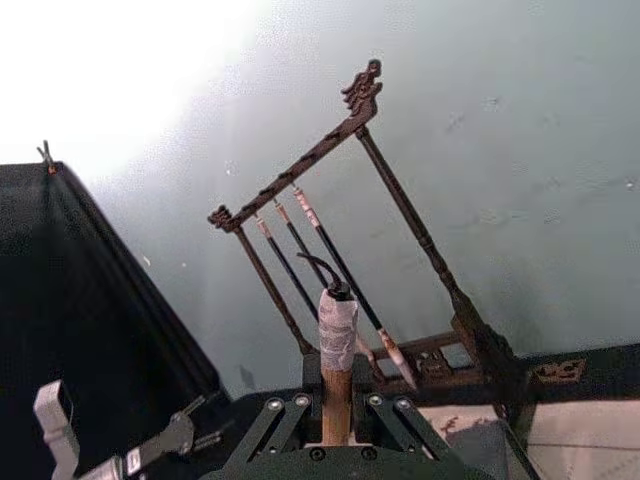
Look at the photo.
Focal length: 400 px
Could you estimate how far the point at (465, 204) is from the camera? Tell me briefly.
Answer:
That's 45.6 centimeters.
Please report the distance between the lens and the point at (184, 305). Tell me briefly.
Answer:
Estimated at 104.7 centimeters.
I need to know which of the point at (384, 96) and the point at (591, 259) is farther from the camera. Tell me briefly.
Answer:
The point at (384, 96) is the more distant one.
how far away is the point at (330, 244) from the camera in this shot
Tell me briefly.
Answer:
That's 44.2 centimeters.
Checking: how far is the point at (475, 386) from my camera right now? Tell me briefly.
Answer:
It's 47.7 centimeters away.
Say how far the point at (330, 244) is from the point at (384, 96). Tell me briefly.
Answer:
Around 18.7 centimeters.
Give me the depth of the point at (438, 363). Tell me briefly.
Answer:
42.5 centimeters, roughly.
